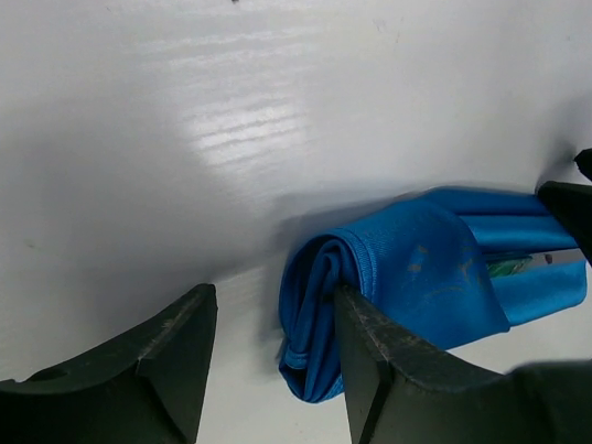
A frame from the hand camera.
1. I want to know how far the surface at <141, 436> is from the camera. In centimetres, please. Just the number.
7.3
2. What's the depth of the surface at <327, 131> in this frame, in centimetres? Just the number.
14.3
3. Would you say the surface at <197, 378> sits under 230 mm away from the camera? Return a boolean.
True
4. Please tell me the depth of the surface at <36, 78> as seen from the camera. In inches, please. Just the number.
3.7
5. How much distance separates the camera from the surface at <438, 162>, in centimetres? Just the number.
18.1
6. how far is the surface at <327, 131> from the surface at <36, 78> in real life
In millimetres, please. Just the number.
83
